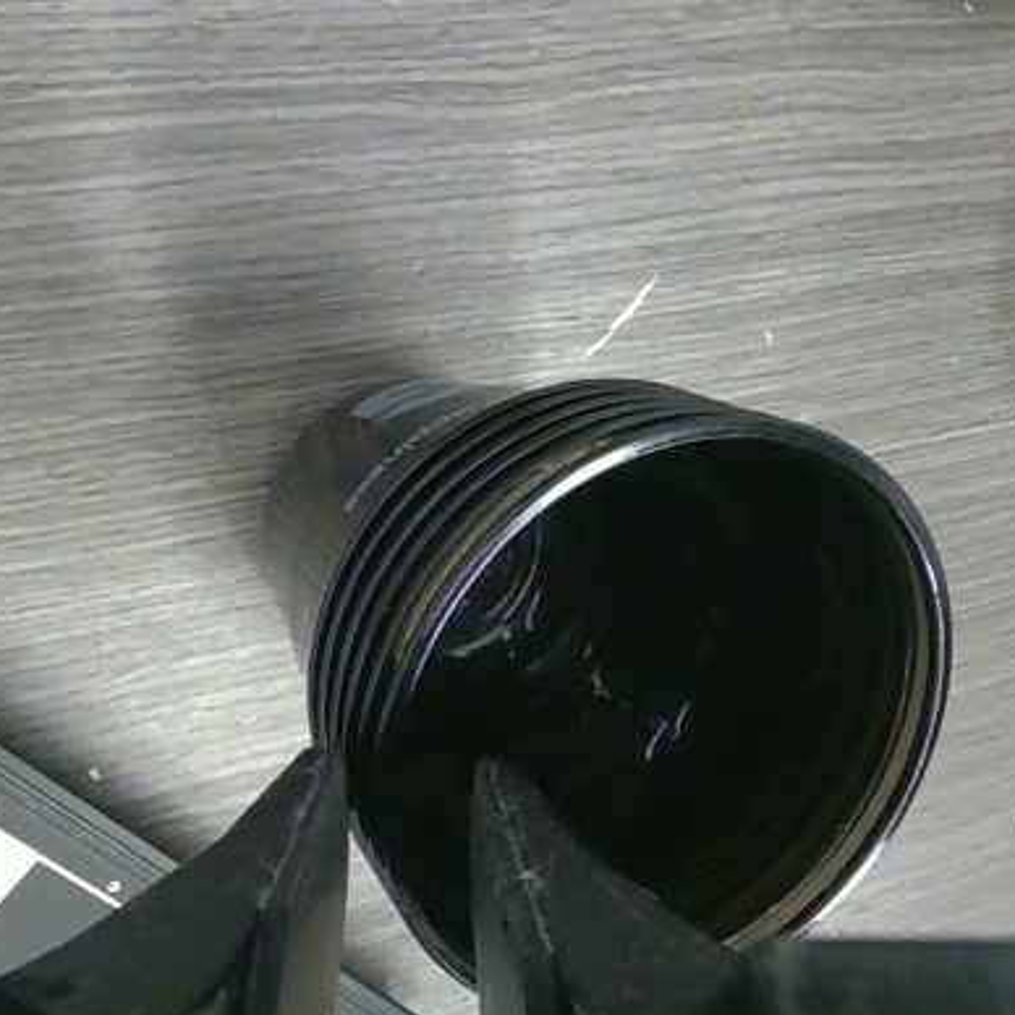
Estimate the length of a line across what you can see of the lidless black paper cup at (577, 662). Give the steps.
Actual span ≈ 9.4 cm
Edge pixels: (310, 702), (944, 609)
Apparent span = sqrt((944 - 310)^2 + (702 - 609)^2) = 641 px
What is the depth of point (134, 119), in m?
0.213
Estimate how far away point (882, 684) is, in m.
0.177
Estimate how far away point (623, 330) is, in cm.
26.4
